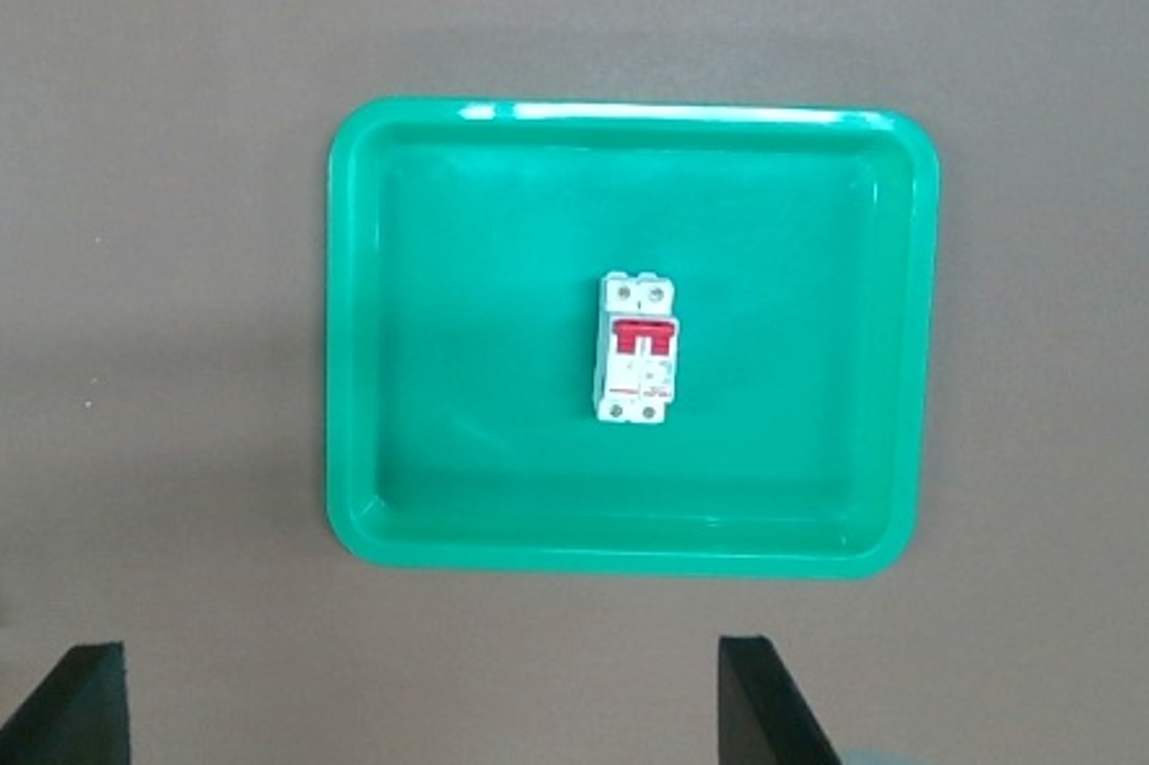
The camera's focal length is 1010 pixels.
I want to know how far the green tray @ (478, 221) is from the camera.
0.578 metres from the camera.
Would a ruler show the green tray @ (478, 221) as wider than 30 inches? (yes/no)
No
